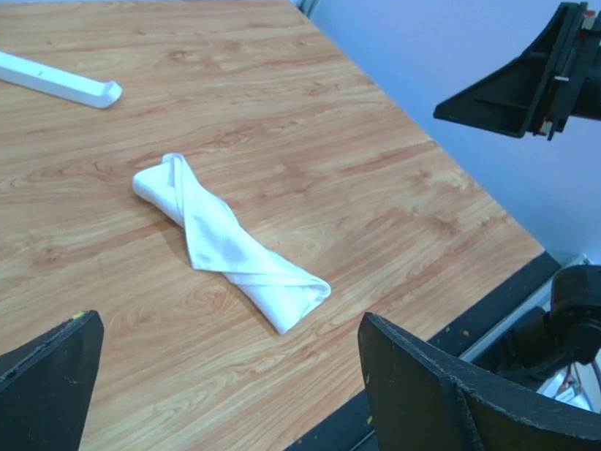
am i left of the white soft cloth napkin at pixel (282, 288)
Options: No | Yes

Yes

